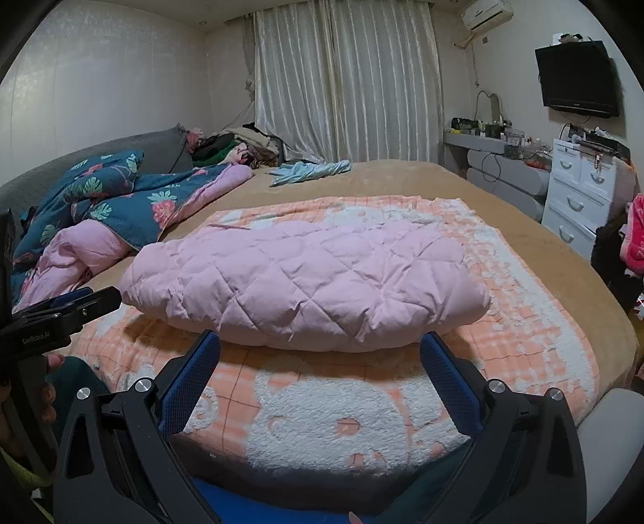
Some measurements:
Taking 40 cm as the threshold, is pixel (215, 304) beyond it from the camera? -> no
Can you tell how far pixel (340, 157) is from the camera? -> 276.4 cm
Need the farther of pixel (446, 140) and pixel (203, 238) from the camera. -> pixel (446, 140)
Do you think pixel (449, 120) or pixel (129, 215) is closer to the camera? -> pixel (129, 215)
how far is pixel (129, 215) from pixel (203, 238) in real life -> 53.9 cm
